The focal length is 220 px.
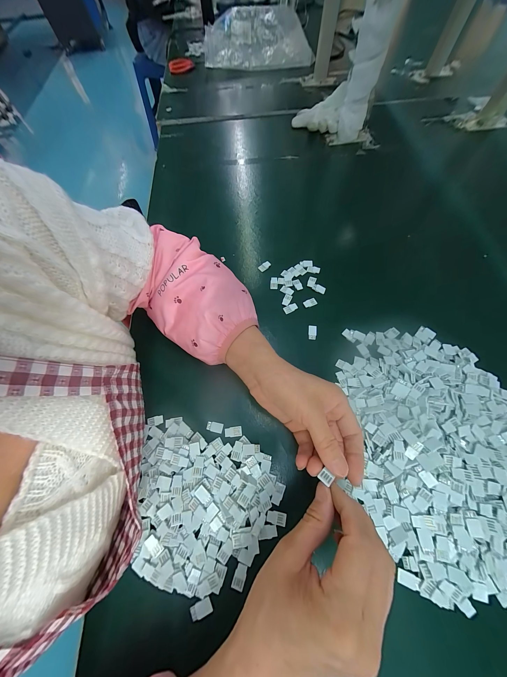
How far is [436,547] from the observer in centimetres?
21.1

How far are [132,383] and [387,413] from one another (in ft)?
0.965

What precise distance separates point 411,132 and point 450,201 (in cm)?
35.1

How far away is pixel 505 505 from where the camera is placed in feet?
0.710

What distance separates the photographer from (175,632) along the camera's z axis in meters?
0.208

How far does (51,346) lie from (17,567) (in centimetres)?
14.3

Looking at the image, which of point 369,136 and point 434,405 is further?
point 369,136

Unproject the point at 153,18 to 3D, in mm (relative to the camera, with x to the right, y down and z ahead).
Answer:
(-485, -1553, 1062)

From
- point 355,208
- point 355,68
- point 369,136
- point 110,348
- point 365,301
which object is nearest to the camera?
point 110,348

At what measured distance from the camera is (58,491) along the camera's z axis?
6.68 inches

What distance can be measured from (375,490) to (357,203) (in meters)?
0.795

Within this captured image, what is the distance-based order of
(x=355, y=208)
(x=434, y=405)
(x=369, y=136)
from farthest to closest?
(x=355, y=208) > (x=369, y=136) > (x=434, y=405)

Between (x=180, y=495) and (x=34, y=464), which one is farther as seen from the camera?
(x=180, y=495)

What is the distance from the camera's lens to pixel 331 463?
0.642 ft

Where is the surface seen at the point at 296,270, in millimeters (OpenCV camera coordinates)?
(73, -113, 367)

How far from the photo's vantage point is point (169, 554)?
0.225 meters

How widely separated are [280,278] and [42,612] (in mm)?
406

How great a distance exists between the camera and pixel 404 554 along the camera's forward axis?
8.78 inches

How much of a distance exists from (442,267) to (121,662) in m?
1.387

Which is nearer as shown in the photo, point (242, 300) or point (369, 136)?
point (242, 300)

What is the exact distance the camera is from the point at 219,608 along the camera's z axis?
0.688 feet

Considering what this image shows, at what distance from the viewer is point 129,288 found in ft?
0.776

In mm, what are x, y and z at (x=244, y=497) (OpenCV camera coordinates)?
(-10, 170, 235)
